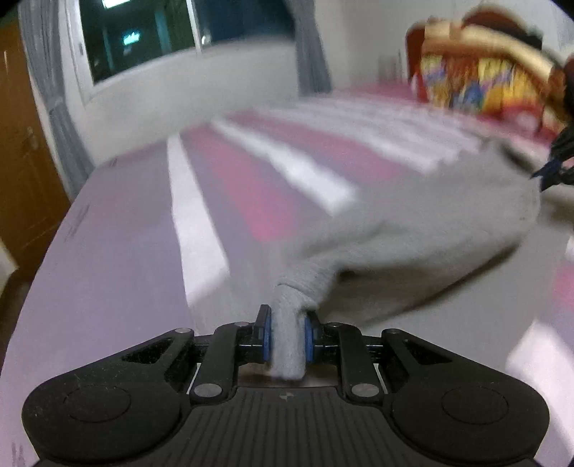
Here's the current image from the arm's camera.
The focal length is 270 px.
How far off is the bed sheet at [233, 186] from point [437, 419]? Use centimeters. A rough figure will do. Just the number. 37
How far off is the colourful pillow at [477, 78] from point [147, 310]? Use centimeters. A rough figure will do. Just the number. 111
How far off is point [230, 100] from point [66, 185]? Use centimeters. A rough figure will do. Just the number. 127
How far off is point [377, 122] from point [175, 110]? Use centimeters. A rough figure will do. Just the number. 147
